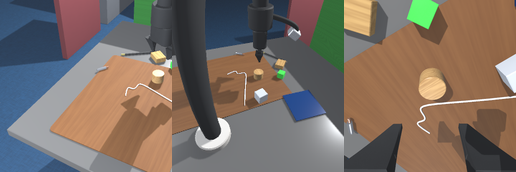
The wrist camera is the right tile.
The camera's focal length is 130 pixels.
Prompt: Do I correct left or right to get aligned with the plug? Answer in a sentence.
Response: In this image, the plug sits on the gripper's left.

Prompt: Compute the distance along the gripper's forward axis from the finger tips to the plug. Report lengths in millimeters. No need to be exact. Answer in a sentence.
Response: Along the gripper's pointing direction, the plug lies ahead of the fingertips by 82 mm.

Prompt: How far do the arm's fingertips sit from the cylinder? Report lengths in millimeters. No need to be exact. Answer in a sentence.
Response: The distance from the fingertips to the cylinder is 64 mm.

